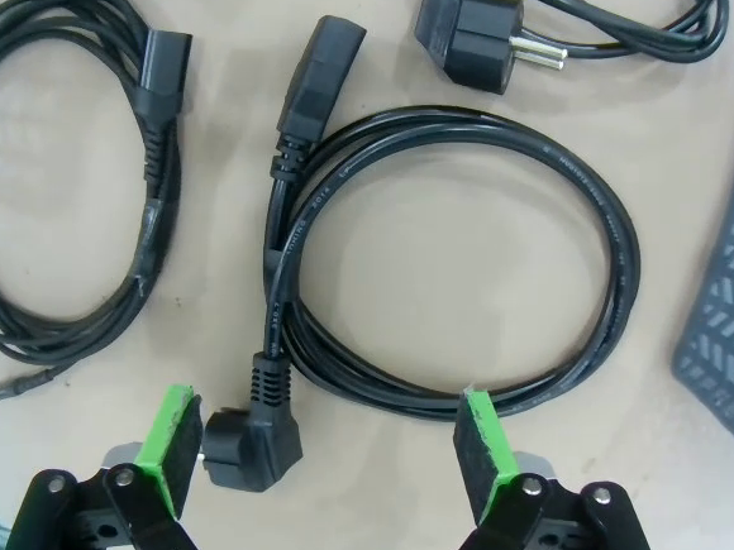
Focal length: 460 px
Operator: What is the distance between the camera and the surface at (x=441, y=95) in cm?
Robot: ~16.9 centimeters
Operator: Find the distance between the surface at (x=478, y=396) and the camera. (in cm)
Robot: ~13.5 centimeters
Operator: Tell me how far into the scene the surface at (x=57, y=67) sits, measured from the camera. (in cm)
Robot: ~15.4 centimeters
